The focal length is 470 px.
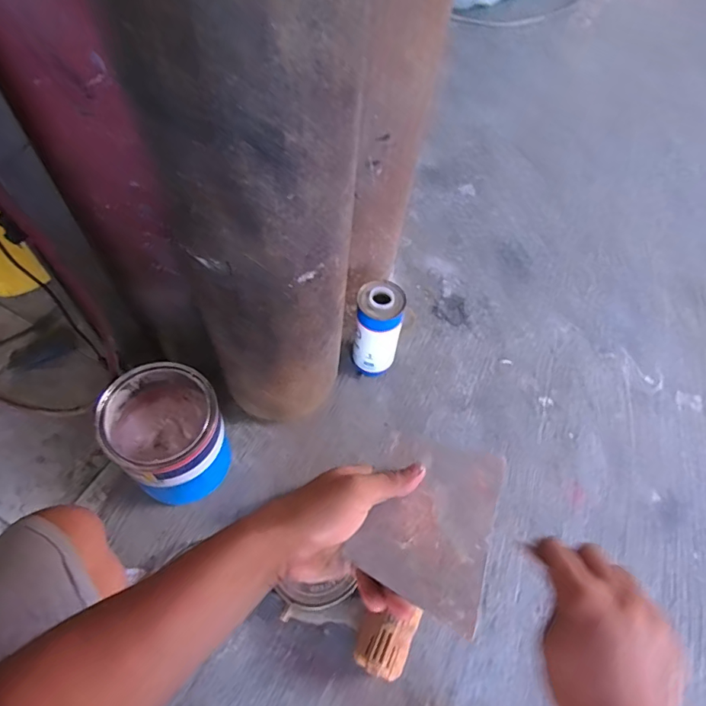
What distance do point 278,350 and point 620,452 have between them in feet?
2.282

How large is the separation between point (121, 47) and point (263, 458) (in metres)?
0.678

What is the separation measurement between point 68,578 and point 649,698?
53.4cm

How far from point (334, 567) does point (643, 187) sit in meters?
1.478

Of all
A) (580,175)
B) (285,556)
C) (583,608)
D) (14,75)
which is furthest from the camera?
(580,175)

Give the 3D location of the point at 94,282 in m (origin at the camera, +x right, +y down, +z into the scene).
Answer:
(-0.354, -0.097, 0.647)

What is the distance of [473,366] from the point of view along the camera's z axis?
986 millimetres

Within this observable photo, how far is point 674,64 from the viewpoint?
1744 millimetres

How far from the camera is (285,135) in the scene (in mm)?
371

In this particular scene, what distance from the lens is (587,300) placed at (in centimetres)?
110.0

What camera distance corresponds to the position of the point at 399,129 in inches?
25.23

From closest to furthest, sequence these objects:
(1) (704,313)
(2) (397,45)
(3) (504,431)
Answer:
(2) (397,45), (3) (504,431), (1) (704,313)

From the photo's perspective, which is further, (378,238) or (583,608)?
(378,238)

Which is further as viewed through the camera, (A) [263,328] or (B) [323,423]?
(B) [323,423]

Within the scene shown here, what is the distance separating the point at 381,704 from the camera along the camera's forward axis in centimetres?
68.5

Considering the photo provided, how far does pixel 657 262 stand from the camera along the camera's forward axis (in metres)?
1.175

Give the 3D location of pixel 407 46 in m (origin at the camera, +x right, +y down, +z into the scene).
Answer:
(0.062, -0.351, 0.540)

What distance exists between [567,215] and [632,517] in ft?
2.561

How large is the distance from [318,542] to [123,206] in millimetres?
483

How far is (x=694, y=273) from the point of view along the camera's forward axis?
1.163 metres

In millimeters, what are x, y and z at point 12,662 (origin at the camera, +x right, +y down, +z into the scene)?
(-229, 208, 317)

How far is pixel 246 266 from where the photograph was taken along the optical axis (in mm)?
502

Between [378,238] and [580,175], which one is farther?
[580,175]
